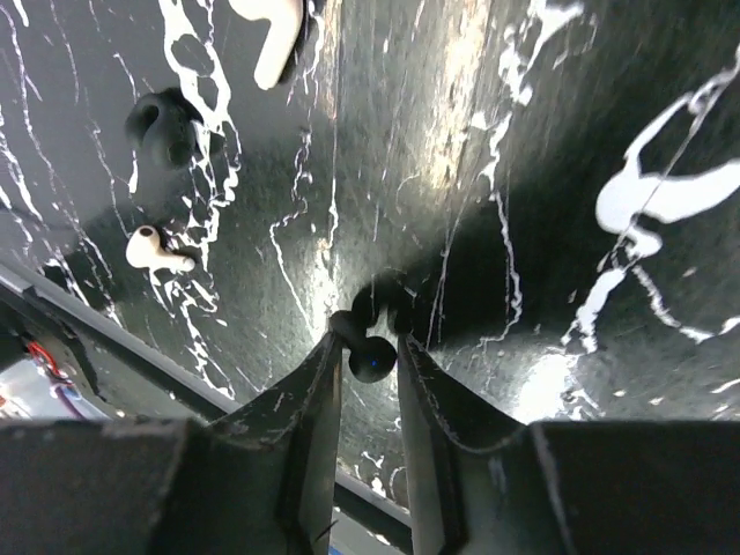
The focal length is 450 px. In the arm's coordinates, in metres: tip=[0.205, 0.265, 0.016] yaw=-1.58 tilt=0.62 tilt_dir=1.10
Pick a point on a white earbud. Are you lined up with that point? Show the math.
White earbud: at (281, 31)
Spot straight below the gripper: (369, 341)
Offset right in the image ≈ -0.022 m
Offset up in the image ≈ 0.089 m
Image right, in the arm's axes = (cos(yaw), sin(yaw)) = (cos(-1.58), sin(-1.58)) = (-0.009, -1.000)
Image up, in the arm's axes = (-sin(yaw), cos(yaw)) = (1.000, -0.009)
Move = offset right × image right + offset up × image up = -0.022 × (-0.009, -1.000) + 0.089 × (1.000, -0.009) = (0.089, 0.021) m
New position = tip + move = (0.205, 0.265) + (0.089, 0.021) = (0.294, 0.286) m
Length of the move = √(0.089² + 0.021²) = 0.091 m
Lined up (within 0.02 m)? 0.091 ≥ 0.02, so no
